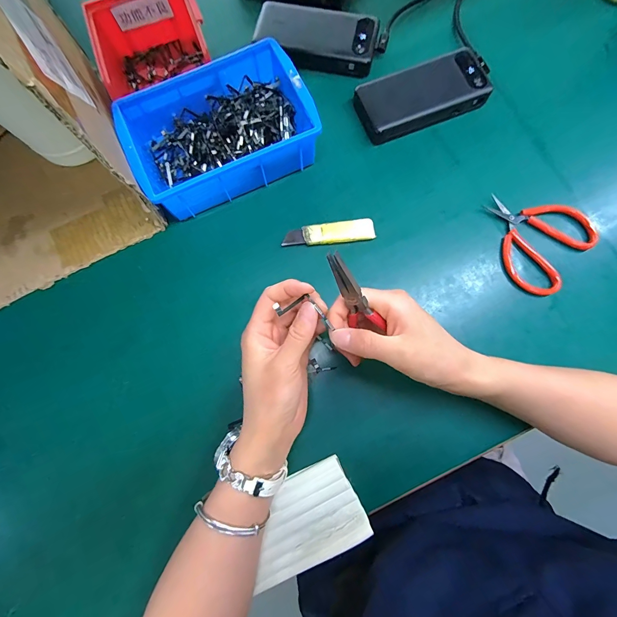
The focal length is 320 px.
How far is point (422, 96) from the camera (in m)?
0.385
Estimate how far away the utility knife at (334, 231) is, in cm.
37.9
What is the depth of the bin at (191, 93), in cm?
37.7
